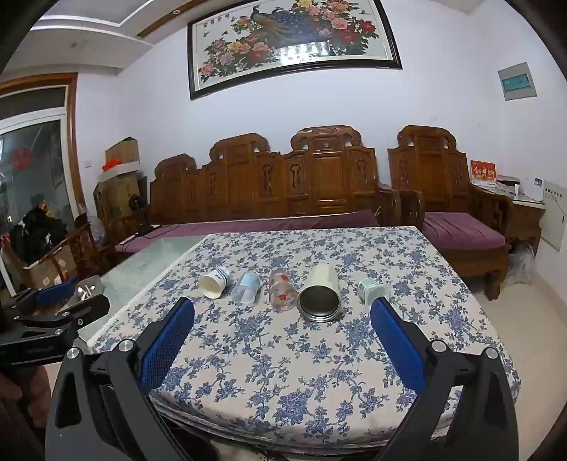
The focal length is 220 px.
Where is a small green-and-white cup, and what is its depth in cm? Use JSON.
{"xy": [372, 288], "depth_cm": 41.9}
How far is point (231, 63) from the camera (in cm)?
137.1
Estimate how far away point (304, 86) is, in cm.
136.1
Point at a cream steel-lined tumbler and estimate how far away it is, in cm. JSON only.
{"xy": [320, 294], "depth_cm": 45.0}
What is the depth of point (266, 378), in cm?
31.3
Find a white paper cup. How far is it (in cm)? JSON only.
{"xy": [213, 283], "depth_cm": 53.9}
